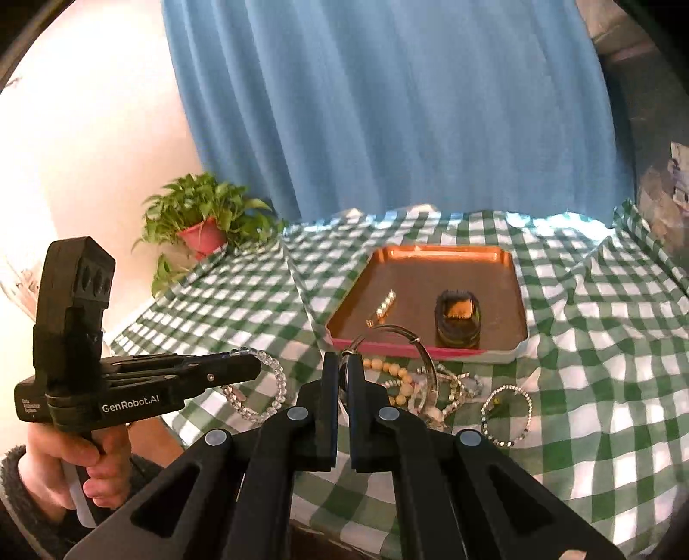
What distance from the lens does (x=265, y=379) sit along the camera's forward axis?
0.31 meters

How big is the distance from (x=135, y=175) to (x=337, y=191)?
68.7 centimetres

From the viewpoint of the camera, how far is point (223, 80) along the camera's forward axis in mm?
580

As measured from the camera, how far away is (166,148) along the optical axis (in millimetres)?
685

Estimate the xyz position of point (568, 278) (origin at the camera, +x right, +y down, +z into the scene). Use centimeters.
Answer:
(33.4, -2.0, 28.8)

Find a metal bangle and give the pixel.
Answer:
(428, 366)

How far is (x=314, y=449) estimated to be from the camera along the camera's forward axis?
0.07 metres

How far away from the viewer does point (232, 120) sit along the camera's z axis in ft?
2.18

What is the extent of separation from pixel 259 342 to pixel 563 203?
0.65 meters

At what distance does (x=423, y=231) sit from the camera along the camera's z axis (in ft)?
1.83

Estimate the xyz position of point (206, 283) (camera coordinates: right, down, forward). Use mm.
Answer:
(-366, -24, 640)

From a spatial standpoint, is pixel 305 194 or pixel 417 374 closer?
pixel 417 374

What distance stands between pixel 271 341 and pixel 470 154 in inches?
20.76

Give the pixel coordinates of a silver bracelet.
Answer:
(508, 412)

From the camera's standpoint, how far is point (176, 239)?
709mm

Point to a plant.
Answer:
[200,216]

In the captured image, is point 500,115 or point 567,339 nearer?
point 567,339

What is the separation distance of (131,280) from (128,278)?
0.035 feet

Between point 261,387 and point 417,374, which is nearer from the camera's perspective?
point 417,374

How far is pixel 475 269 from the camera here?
0.40m
